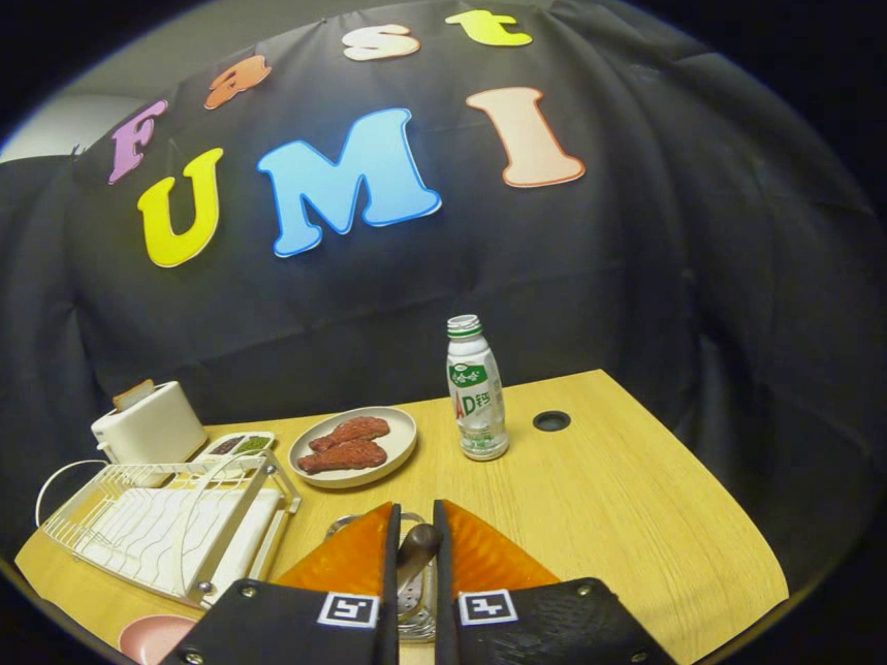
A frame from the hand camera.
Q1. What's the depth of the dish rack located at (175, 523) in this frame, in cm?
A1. 33.2

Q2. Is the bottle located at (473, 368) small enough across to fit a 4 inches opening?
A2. yes

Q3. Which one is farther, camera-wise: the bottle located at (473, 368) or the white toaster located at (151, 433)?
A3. white toaster

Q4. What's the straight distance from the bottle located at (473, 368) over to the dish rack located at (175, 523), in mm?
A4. 469

